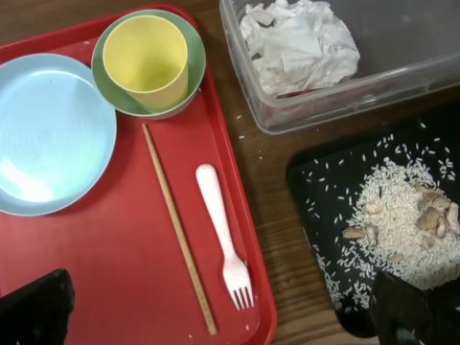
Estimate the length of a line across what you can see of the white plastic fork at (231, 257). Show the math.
Real span: about 15.6 cm
Edges: (206, 164), (245, 308)
Span in the image = sqrt((245 - 206)^2 + (308 - 164)^2) = 149 px
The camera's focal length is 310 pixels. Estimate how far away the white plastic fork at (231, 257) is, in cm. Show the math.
Depth = focal length * real span / span in the image = 310 * 15.6 / 149 = 32.5 cm
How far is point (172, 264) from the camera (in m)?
0.333
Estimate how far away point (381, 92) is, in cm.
30.6
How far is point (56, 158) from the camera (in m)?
0.352
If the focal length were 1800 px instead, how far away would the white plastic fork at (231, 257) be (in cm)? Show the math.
Depth = focal length * real span / span in the image = 1800 * 15.6 / 149 = 188.5 cm
